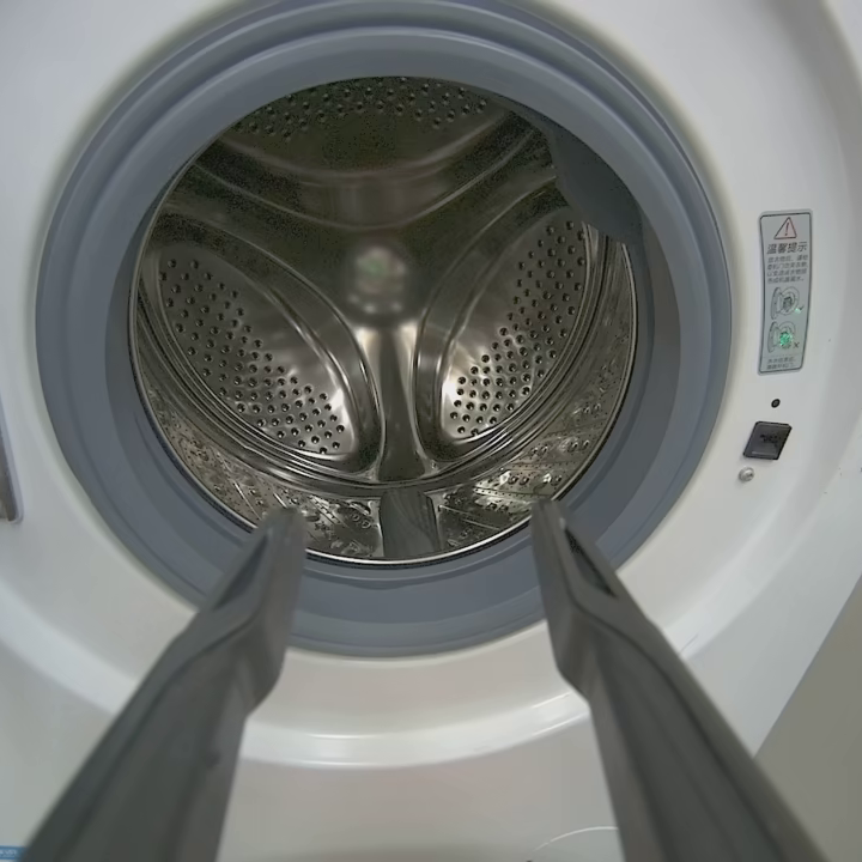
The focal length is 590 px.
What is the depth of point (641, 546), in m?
0.35
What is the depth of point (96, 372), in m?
0.26
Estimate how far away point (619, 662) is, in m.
0.07
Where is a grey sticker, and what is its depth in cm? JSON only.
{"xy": [783, 291], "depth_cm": 29.0}
